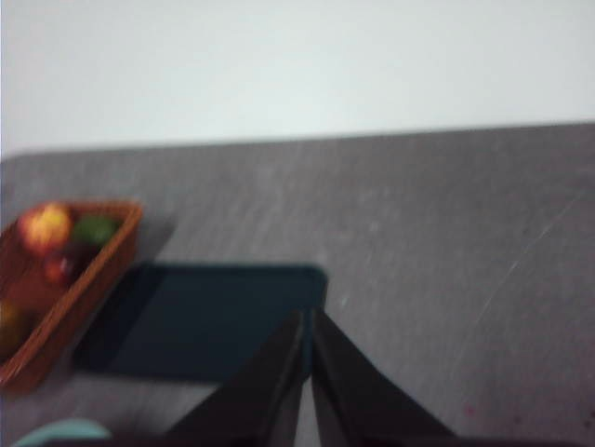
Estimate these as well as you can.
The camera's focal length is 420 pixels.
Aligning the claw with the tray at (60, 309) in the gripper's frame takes 256 millimetres to the left and 173 millimetres down.
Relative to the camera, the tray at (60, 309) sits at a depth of 442 millimetres.
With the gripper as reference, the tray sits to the left.
